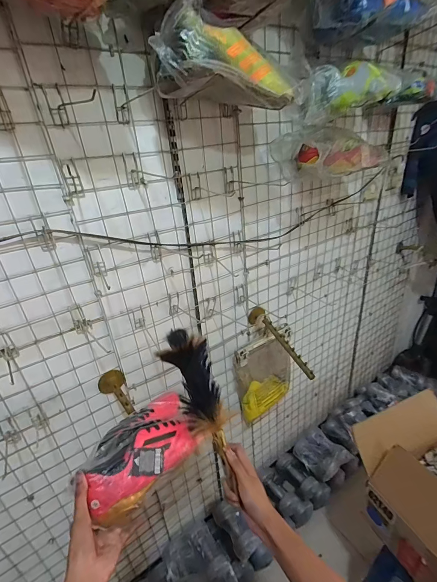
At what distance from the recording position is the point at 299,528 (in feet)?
4.123

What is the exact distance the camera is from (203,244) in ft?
2.655

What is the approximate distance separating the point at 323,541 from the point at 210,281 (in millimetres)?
1221

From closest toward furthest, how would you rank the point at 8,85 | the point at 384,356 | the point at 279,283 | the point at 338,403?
the point at 8,85 → the point at 279,283 → the point at 338,403 → the point at 384,356

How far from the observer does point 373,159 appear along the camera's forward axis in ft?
2.772

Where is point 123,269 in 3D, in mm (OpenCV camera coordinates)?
(-227, -52, 705)

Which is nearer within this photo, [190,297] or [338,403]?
[190,297]

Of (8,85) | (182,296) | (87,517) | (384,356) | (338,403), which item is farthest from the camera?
(384,356)

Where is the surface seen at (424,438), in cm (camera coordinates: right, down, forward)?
(62.1, 44.7, 88.6)

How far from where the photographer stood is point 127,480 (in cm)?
45.5

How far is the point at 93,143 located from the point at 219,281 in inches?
18.77

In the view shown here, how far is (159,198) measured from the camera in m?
0.699

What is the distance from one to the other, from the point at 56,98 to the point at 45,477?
881 millimetres

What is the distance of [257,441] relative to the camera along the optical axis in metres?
1.308

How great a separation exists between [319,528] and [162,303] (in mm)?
1223

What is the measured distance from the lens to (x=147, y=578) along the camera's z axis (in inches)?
43.46

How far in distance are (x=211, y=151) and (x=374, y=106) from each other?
0.708 m

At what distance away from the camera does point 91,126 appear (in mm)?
574

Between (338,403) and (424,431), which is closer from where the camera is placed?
(424,431)

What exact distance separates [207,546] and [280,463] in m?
0.443

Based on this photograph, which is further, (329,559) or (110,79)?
(329,559)

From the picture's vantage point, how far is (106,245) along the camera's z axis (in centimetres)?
66.0

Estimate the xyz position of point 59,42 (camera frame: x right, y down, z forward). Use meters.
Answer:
(-0.272, -0.427, 0.503)
